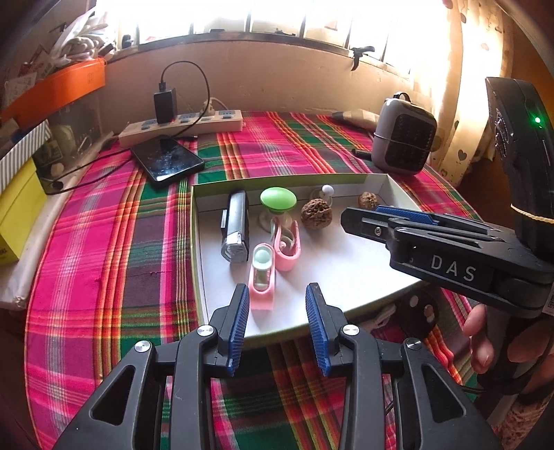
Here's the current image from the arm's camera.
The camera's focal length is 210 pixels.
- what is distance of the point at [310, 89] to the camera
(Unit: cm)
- 48.5 cm.
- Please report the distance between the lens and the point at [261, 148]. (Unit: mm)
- 318 mm.
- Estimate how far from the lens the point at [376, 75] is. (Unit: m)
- 0.467 m.
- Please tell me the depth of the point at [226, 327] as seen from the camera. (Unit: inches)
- 3.1 in.
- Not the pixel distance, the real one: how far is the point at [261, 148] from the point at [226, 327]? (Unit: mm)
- 296 mm.
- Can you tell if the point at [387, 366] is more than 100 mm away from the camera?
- No.
